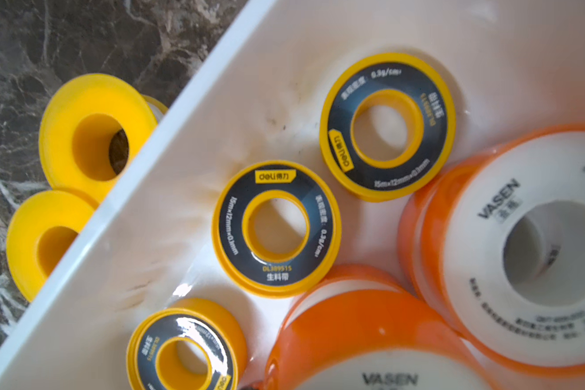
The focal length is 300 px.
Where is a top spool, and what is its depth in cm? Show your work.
Location: (394, 81)
Edge pixels: (320, 127), (454, 127)
Size in pixels = 454 - 320 = 134 px
Physical size ~ 5.3 cm
Depth = focal length * physical size / size in pixels = 300 * 5.3 / 134 = 11.9 cm
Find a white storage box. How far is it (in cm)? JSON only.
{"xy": [553, 44], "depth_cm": 8.6}
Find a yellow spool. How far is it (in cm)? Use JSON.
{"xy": [48, 221], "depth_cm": 13.6}
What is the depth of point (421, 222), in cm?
11.6
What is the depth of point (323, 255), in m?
0.129
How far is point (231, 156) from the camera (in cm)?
12.0
